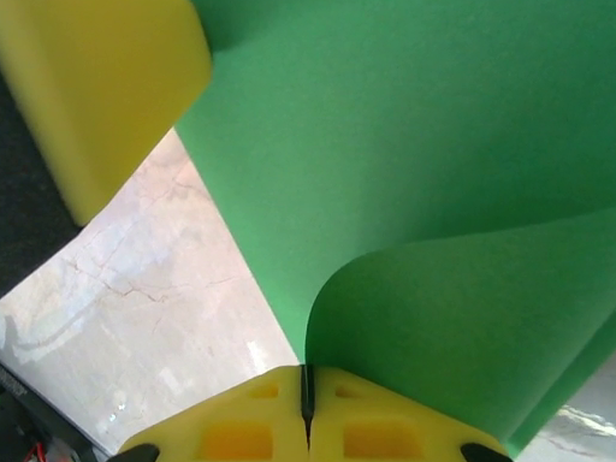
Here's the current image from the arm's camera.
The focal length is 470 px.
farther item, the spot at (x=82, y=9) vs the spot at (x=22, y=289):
the spot at (x=22, y=289)
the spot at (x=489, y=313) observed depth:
68 mm
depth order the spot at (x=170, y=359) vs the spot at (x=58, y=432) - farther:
the spot at (x=58, y=432)
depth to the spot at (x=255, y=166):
102 mm
